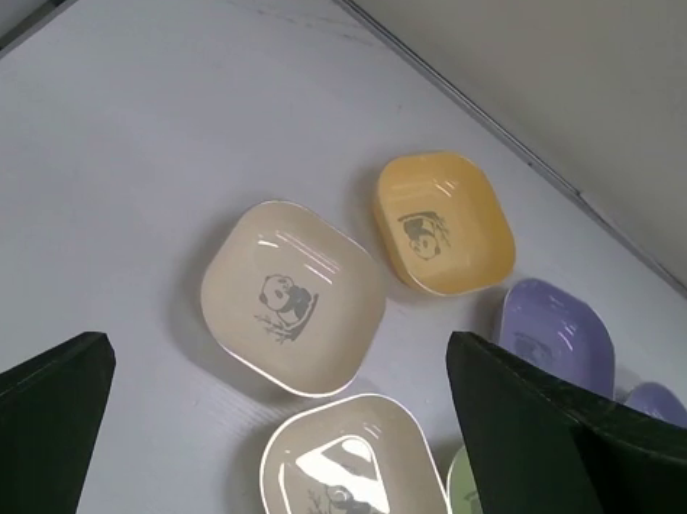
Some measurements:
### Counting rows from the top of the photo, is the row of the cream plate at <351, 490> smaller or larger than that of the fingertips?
Larger.

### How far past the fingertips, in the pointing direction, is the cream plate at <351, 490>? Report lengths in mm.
Around 70 millimeters.

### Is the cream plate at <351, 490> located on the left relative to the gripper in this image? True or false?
False.

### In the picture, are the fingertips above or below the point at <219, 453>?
Above.

